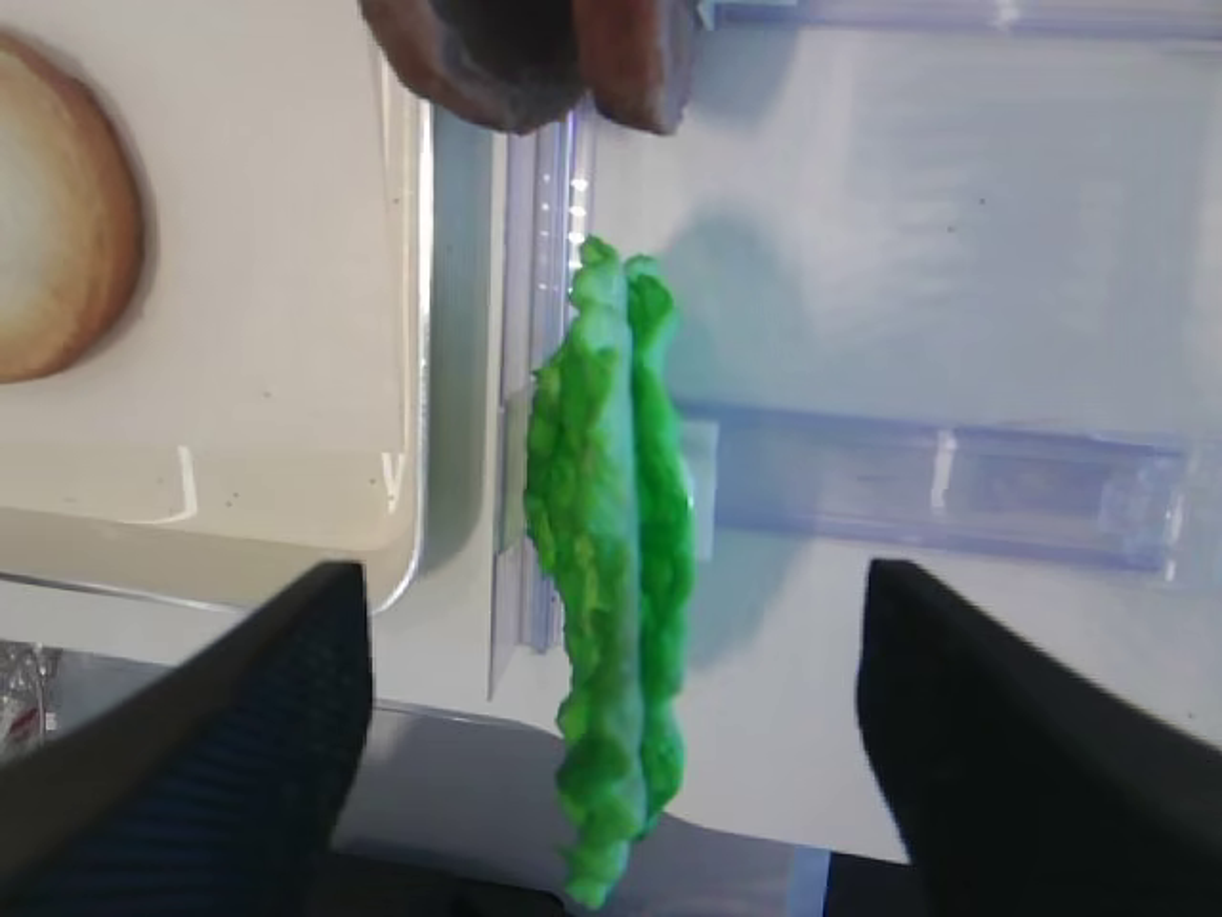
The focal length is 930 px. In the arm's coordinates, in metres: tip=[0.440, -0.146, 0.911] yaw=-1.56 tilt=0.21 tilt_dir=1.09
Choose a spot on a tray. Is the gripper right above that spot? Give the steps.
Tray: pixel (214, 486)
Going straight down, the gripper lands at: (635, 560)
Offset right in the image ~ -0.138 m
Offset up in the image ~ -0.034 m (measured in the arm's xy plane; from this camera angle, the point appears above the landing spot)
Image right, in the arm's axes = (cos(yaw), sin(yaw)) = (cos(-1.56), sin(-1.56)) = (0.011, -1.000)
Image up, in the arm's axes = (-sin(yaw), cos(yaw)) = (1.000, 0.011)
Move = offset right * image right + offset up * image up = -0.138 * (0.011, -1.000) + (-0.034) * (1.000, 0.011) = (-0.036, 0.138) m
New position = tip + move = (0.440, -0.146) + (-0.036, 0.138) = (0.404, -0.008) m
Distance to move = sqrt((-0.036)**2 + 0.138**2) = 0.143 m
Lined up (within 0.02 m)? 0.143 >= 0.02, so no
